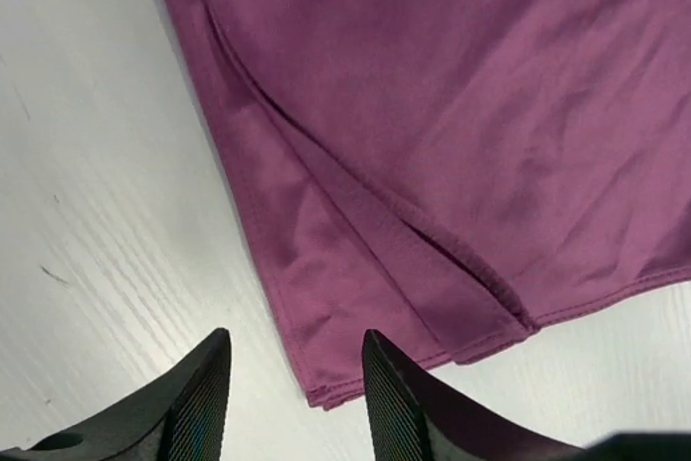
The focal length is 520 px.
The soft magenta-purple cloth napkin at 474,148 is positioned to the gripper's right.
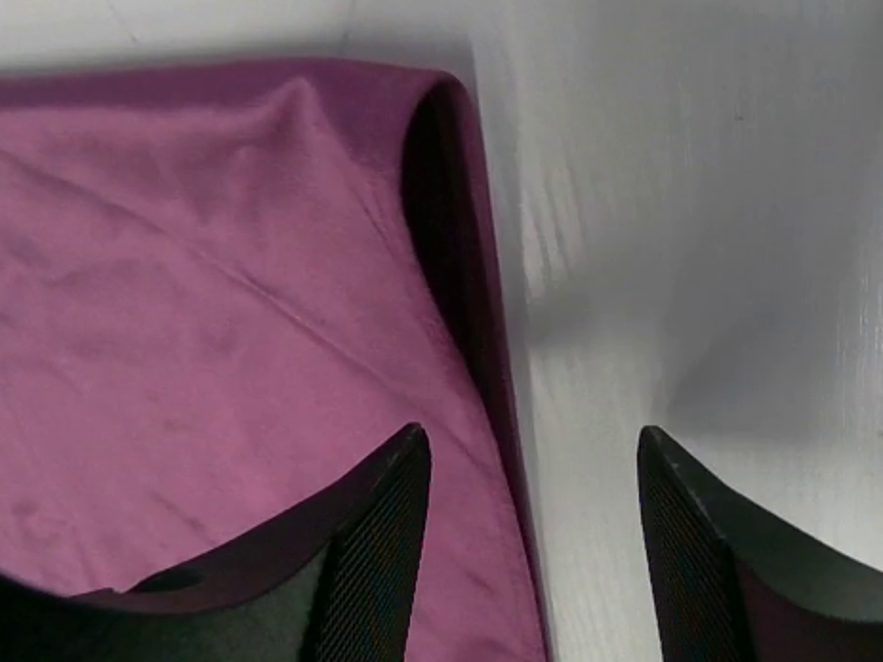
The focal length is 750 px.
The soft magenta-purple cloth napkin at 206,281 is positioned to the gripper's left.
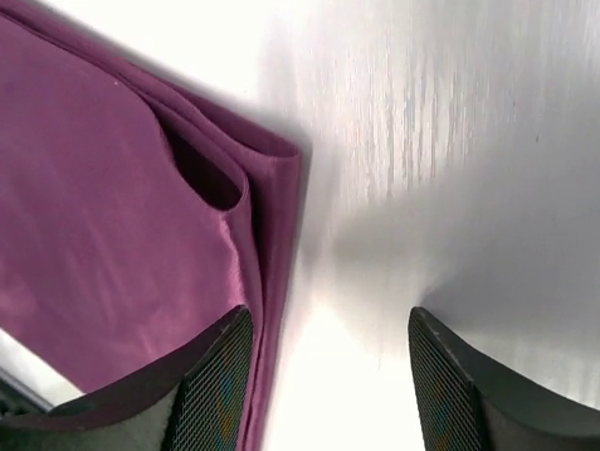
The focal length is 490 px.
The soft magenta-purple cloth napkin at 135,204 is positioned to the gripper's left.
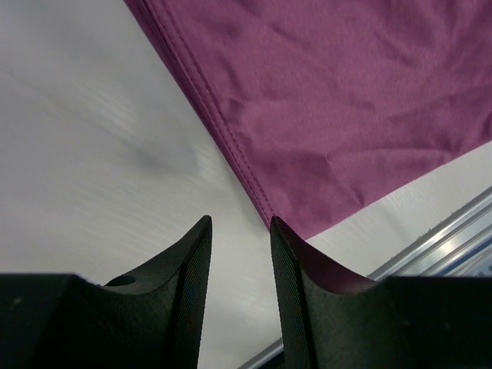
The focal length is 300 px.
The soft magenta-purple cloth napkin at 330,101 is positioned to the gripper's right.
